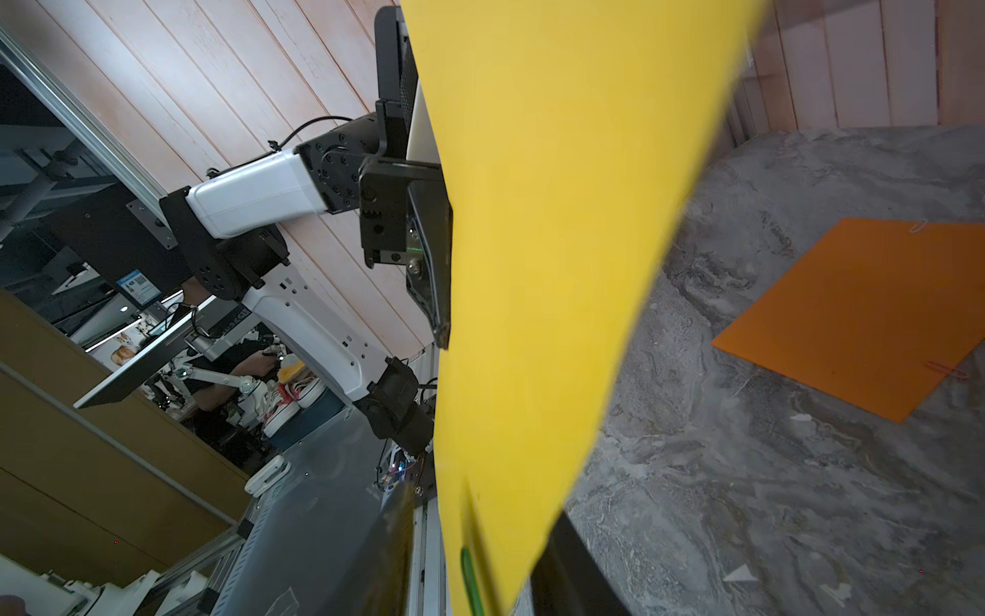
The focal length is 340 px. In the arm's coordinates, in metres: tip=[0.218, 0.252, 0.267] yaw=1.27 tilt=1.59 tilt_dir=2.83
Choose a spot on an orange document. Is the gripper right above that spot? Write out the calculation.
Orange document: at (873, 311)
Where the gripper would land: (481, 506)
Offset right in the picture ≈ 0.272 m
Offset up in the picture ≈ 0.217 m
Picture right, in the arm's axes = (cos(yaw), sin(yaw)) = (cos(1.27), sin(1.27)) = (0.296, 0.955)
Picture up, in the arm's axes = (-sin(yaw), cos(yaw)) = (-0.955, 0.296)
Move = offset right · picture right + offset up · picture up = 0.272 · (0.296, 0.955) + 0.217 · (-0.955, 0.296) = (-0.127, 0.324) m
New position = tip + move = (0.218, 0.252) + (-0.127, 0.324) = (0.091, 0.576) m
Length of the move = √((-0.127)² + 0.324²) = 0.348 m
Lined up (within 0.02 m)? 0.348 ≥ 0.02, so no
